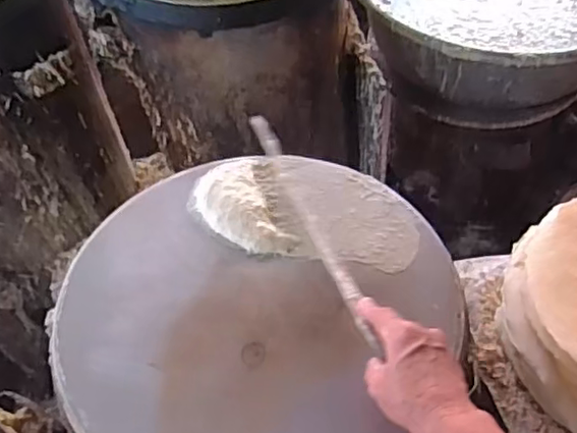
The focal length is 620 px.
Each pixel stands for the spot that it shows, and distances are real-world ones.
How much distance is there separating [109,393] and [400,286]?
280 millimetres

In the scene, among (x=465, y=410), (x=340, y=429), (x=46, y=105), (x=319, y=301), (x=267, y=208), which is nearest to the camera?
(x=465, y=410)

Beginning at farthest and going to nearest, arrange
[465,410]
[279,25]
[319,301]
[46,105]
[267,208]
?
1. [46,105]
2. [279,25]
3. [267,208]
4. [319,301]
5. [465,410]

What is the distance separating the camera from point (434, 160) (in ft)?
4.497

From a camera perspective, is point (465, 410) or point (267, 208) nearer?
point (465, 410)

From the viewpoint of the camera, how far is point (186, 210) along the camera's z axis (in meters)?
0.669

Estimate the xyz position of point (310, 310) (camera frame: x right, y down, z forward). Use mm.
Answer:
(22, 88, 575)

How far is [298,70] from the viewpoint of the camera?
1.004 m

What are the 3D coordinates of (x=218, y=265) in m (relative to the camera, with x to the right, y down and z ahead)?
(-0.066, 0.050, 0.619)

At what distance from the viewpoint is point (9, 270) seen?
1.255 m

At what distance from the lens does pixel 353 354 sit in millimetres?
541

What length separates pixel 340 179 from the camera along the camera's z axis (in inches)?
27.01

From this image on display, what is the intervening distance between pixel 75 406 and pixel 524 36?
1068 millimetres

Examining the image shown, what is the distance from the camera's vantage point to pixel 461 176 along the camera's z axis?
4.547 feet

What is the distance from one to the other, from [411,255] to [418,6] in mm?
830

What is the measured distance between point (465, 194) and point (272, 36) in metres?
0.676

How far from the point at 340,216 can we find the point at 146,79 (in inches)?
20.81

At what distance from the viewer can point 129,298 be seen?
1.954ft

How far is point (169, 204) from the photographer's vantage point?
67.7 cm

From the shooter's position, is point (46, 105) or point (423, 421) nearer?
point (423, 421)

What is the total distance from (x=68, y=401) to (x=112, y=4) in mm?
612

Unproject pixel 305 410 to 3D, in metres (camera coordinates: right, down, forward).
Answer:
(0.016, 0.165, 0.516)

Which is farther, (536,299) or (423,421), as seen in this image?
(536,299)
